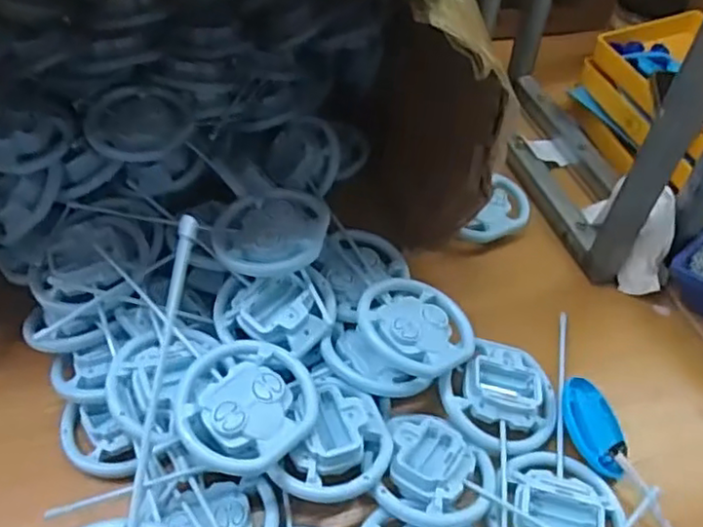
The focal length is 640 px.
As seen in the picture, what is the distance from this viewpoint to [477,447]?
0.528 metres

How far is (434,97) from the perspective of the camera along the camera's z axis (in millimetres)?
690

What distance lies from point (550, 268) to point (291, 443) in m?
0.345

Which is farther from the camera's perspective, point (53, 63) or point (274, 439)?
point (53, 63)

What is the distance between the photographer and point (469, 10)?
0.476 meters

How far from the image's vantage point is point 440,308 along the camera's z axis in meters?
0.569

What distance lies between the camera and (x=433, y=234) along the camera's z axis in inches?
24.72

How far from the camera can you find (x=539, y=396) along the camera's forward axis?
54.7 cm

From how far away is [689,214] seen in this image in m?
0.606

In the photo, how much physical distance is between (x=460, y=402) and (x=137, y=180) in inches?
14.69

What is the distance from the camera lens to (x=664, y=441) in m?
0.580

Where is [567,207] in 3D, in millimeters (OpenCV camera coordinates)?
(229, -59, 691)

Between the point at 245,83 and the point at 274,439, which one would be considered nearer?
the point at 274,439

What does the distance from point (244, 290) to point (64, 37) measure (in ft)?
1.056

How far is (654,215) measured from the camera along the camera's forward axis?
616mm

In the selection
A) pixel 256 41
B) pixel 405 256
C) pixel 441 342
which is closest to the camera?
pixel 441 342

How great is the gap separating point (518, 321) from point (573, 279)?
0.073 metres

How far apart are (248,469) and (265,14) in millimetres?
501

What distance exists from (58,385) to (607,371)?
0.501 meters

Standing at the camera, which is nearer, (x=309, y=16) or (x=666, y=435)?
(x=666, y=435)

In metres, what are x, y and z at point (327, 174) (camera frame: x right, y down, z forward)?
(-0.025, -0.092, 0.661)

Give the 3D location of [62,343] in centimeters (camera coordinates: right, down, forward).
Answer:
(-25.1, 6.9, 55.4)

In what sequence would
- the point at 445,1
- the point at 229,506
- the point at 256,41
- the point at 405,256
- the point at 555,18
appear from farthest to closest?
the point at 555,18, the point at 256,41, the point at 405,256, the point at 229,506, the point at 445,1
